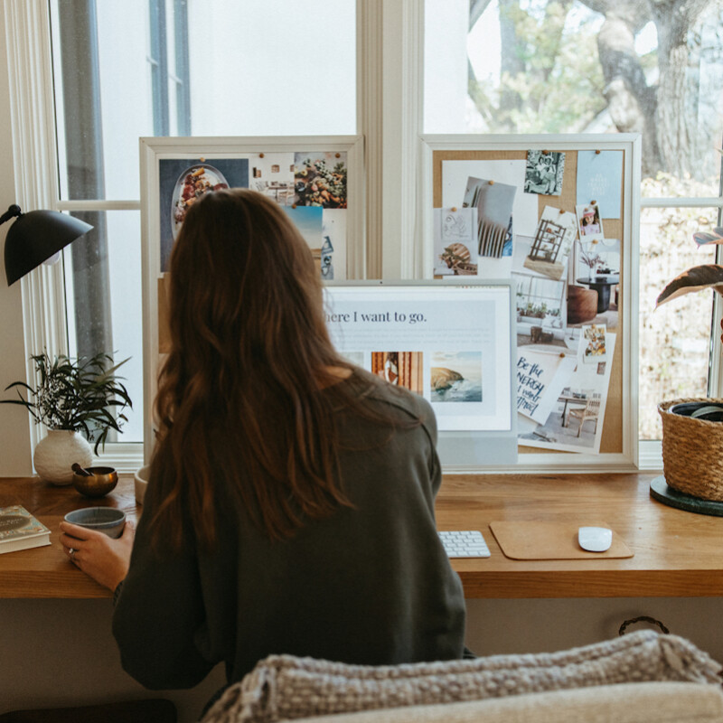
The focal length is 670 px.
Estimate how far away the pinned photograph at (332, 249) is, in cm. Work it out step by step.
Edges: (334, 208), (333, 279)
Physical size ≈ 16.7 cm
Apparent size = √((334 - 333)² + (279 - 208)²) = 71 px
Depth = focal length × physical size / apparent size = 670 × 16.7 / 71 = 157.6 cm
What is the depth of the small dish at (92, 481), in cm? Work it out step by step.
Edges: (72, 481), (117, 481)
Physical size ≈ 9.6 cm
Apparent size = 117 - 72 = 45 px
Depth = focal length × physical size / apparent size = 670 × 9.6 / 45 = 142.9 cm
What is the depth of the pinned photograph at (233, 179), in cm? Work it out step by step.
Edges: (163, 159), (163, 271)
Physical size ≈ 26.3 cm
Apparent size = 271 - 159 = 112 px
Depth = focal length × physical size / apparent size = 670 × 26.3 / 112 = 157.3 cm
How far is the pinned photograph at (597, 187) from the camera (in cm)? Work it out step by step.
Edges: (603, 150), (603, 219)
Physical size ≈ 16.1 cm
Apparent size = 219 - 150 = 69 px
Depth = focal length × physical size / apparent size = 670 × 16.1 / 69 = 156.3 cm
